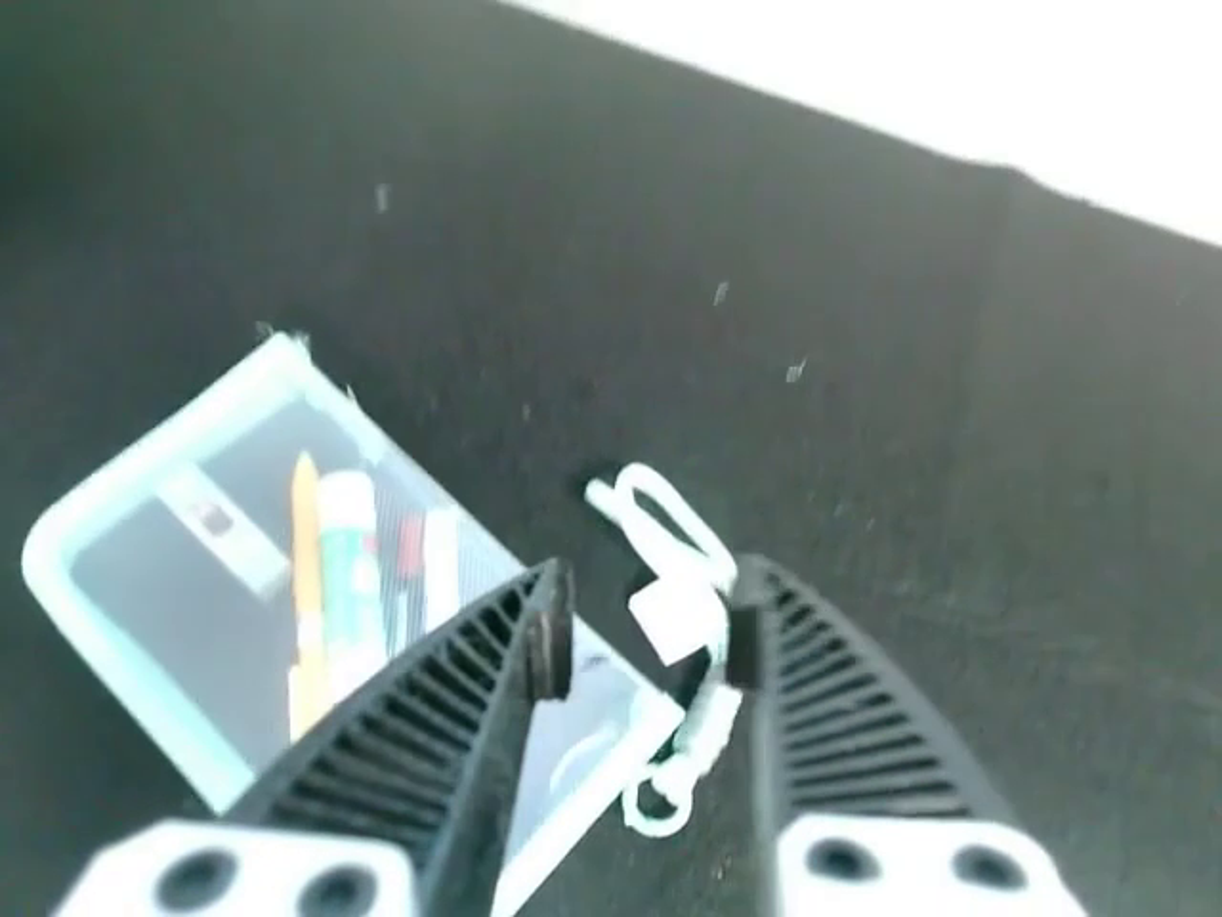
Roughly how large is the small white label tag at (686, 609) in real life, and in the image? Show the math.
Physical size ≈ 3.2 cm
Endpoints: (646, 632), (716, 594)
Apparent size = √((716 - 646)² + (632 - 594)²) = 80 px
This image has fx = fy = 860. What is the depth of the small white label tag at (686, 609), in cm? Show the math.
Distance = focal length · physical size / apparent size = 860 · 3.2 / 80 = 34.4 cm
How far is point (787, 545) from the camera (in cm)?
35.3
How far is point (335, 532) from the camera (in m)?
0.324
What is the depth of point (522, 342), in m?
0.377
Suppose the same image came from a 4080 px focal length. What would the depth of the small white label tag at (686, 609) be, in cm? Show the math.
Distance = focal length · physical size / apparent size = 4080 · 3.2 / 80 = 163.2 cm
